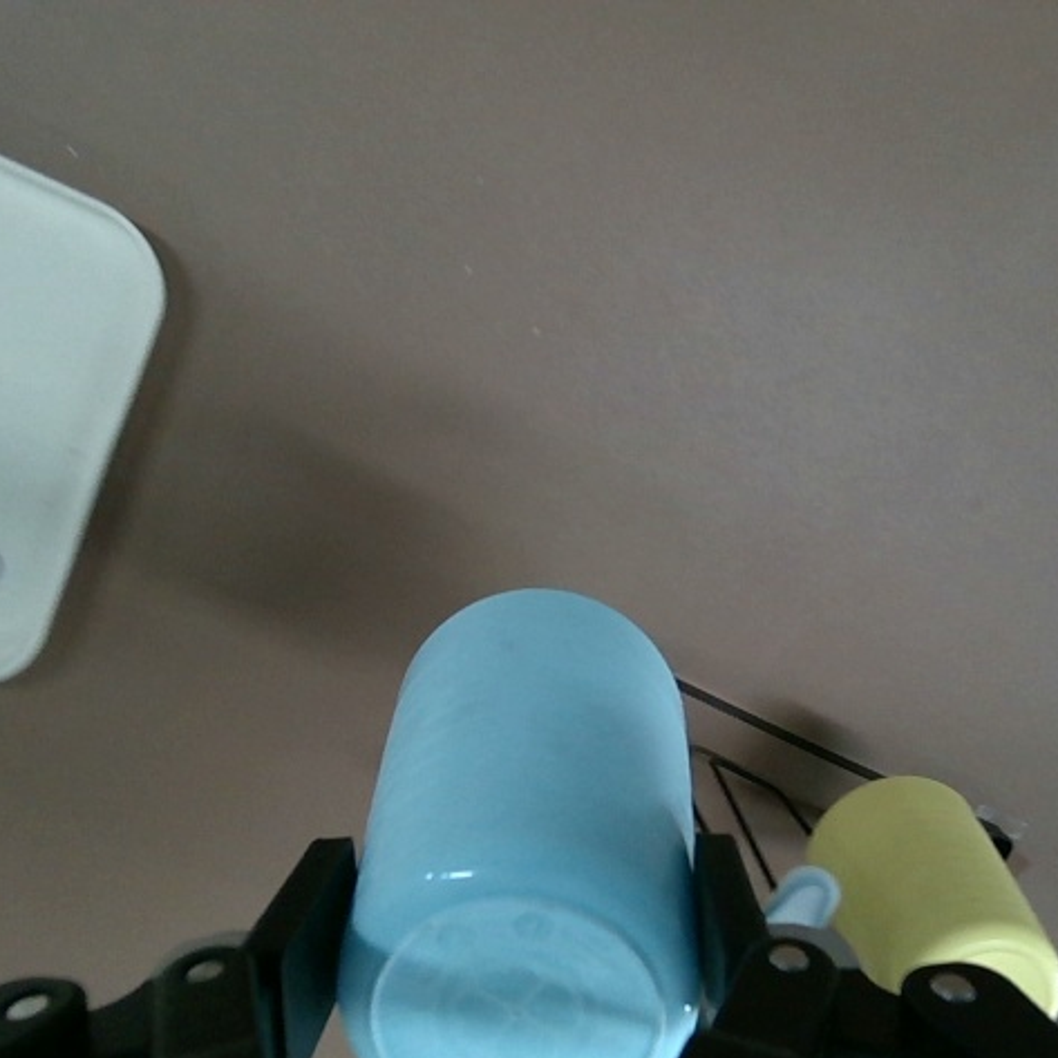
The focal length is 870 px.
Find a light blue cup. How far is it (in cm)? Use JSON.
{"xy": [520, 940], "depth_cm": 12.1}
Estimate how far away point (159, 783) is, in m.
0.41
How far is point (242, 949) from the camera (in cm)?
11.8
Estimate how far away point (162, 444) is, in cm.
37.8
